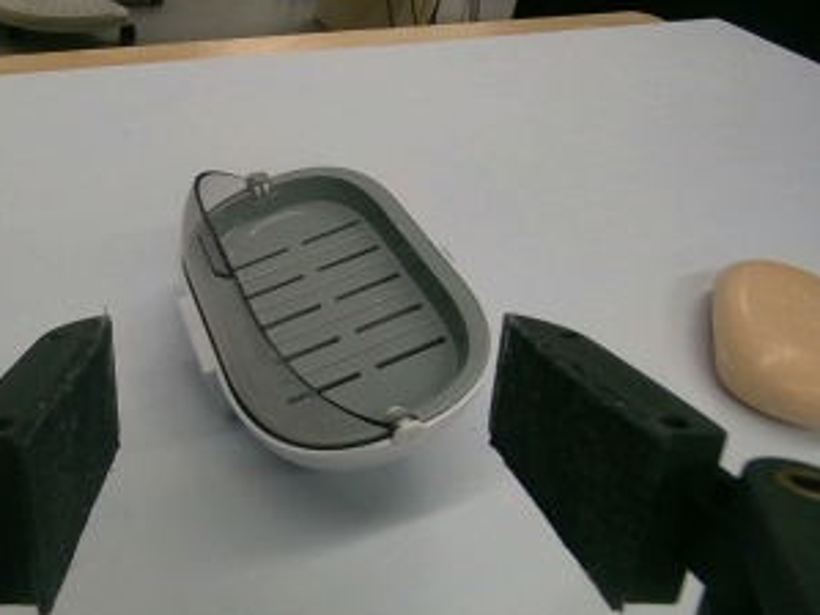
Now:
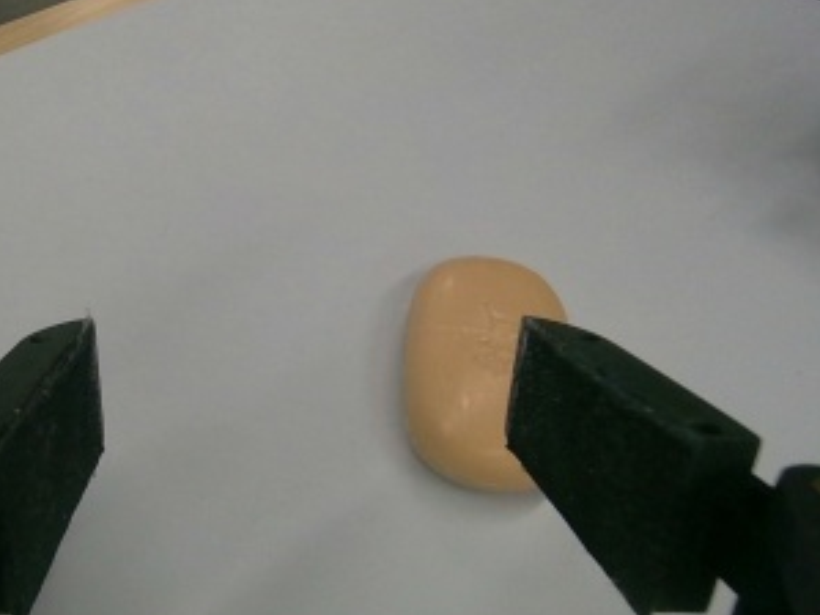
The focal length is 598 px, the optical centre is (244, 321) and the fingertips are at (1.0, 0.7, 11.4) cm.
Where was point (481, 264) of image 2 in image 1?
[775, 268]
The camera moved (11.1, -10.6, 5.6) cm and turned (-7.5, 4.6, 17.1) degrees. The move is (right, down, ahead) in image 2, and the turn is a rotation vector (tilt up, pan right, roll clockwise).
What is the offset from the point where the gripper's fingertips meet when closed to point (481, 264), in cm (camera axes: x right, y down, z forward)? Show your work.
Same point in image 1: (775, 268)
Lens distortion: small
Corrected for the turn = (775, 268) rotated by (7.5, -4.6, -17.1) degrees = (664, 51)
Parallax in y = 51 - 264 = -213 px
Pixels from centre = 51 - 321 = -270 px
Depth = (focal length * move down - pixels from centre * move ahead) / parallax = (598 * (-10.6) - (-270) * 5.6) / (-213) = (-6338.8 - (-1512)) / (-213) = -4826.8 / (-213) = 22.7 cm
Right of the camera = (x - centre x) * depth / focal length = (481 - 244) * 22.7 / 598 = 9.0 cm
Down from the camera = (y - centre y) * depth / focal length = (264 - 321) * 22.7 / 598 = -2.2 cm
From the fingertips = (right, down, depth) - fingertips = (9.0, -2.2, 22.7) - (1.0, 0.7, 11.4) = (8.0, -2.9, 11.3) cm
Would the fingertips close on that exact spot? no
